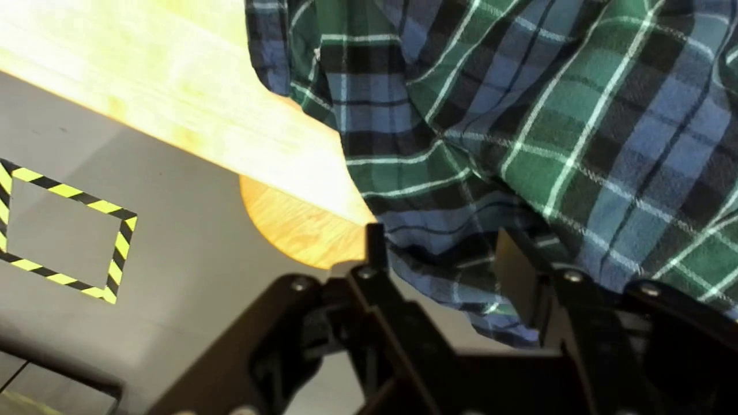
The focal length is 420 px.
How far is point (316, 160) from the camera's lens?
0.349m

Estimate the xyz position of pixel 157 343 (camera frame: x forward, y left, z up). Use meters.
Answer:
(1.870, 0.940, -0.600)

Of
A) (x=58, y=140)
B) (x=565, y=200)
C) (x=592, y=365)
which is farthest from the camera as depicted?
(x=58, y=140)

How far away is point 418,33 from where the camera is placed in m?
0.277

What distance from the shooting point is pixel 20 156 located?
1.480 m

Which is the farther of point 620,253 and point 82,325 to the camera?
point 82,325

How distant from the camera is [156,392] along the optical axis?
201.3cm

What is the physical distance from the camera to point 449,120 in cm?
28.2

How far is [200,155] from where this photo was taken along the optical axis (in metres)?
0.351

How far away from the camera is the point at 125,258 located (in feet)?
5.467

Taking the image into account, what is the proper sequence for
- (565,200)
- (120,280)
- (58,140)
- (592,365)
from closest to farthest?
(592,365)
(565,200)
(58,140)
(120,280)

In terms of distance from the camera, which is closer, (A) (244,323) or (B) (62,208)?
(A) (244,323)

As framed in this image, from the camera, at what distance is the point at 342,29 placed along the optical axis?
0.273 meters

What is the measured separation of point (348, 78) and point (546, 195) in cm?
14.4

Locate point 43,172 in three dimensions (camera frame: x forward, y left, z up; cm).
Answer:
(150.4, 116.0, 12.4)

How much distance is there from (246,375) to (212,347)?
1.3 cm

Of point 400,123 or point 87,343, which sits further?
point 87,343

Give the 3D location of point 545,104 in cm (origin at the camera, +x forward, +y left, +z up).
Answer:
(23.1, -9.6, 5.6)

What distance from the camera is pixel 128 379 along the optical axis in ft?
6.511

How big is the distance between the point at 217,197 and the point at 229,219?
0.318 ft

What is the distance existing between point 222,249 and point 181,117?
1.369 metres

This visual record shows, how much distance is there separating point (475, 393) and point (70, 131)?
1721mm

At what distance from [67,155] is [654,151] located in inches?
68.26
